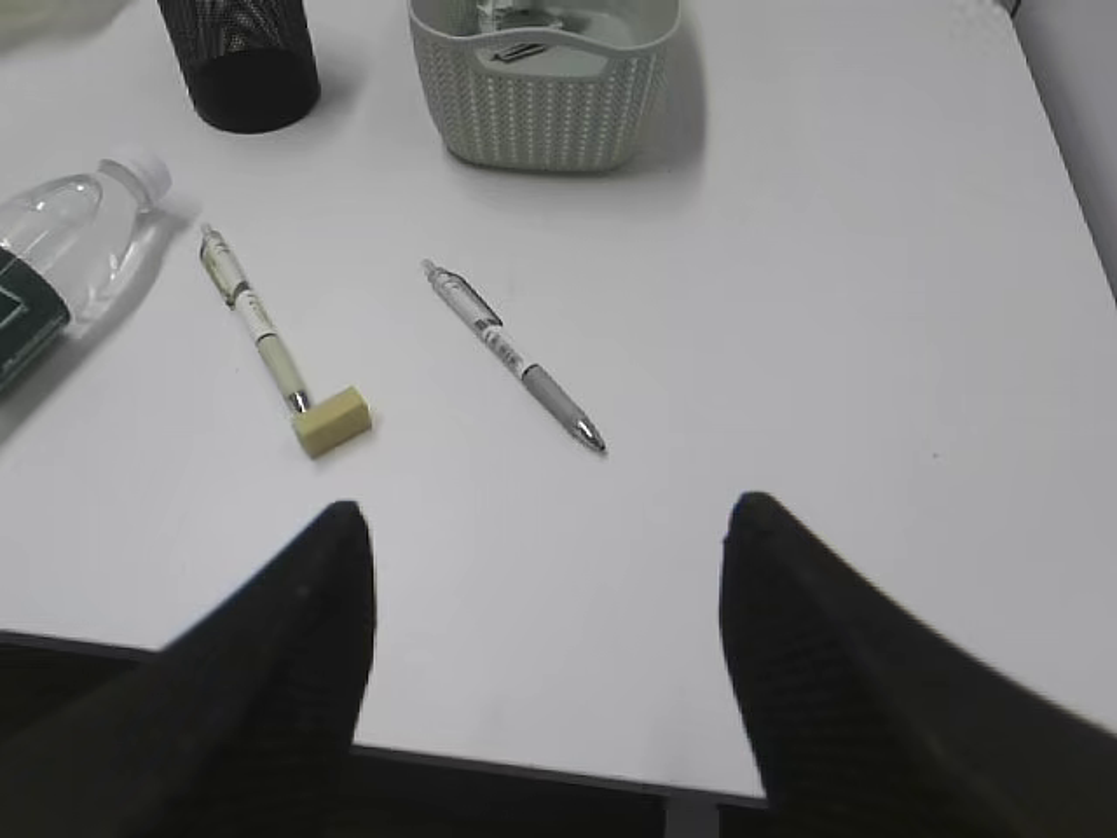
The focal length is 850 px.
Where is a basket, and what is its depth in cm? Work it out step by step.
Position in the image: (541, 79)
Endpoints: (423, 87), (658, 87)
Span in the image = 658 - 423 = 235 px
Physical span ≈ 12.7 cm
Distance = focal length × physical span / span in the image = 850 × 12.7 / 235 = 45.9 cm
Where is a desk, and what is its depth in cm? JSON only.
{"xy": [522, 776], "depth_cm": 31.7}
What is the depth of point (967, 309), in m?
0.455
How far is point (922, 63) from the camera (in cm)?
58.2
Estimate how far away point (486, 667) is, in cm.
33.4
